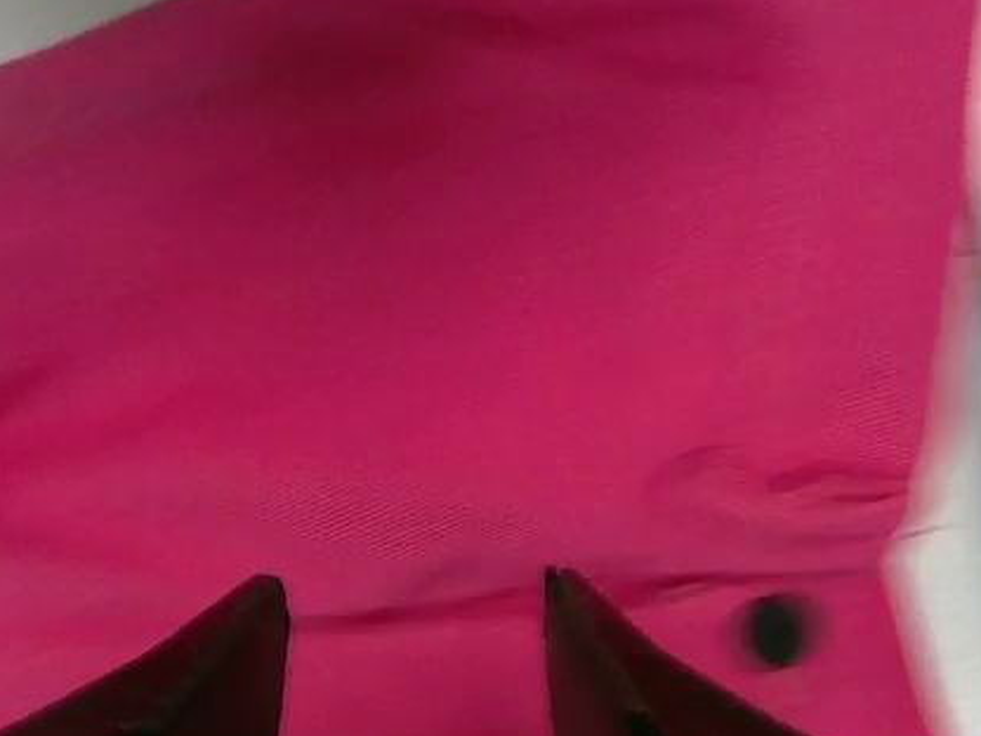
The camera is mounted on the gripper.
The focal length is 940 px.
In this photo, with respect to the trousers at (397, 253), does the black button appear left or right?
right
In the image, should the black button move up or down to reach the trousers at (397, 253)?
up
fingertips past the black button after moving the gripper 1 in forward?
no
Advancing 3 in: do the gripper fingertips pass the trousers at (397, 253)?
no
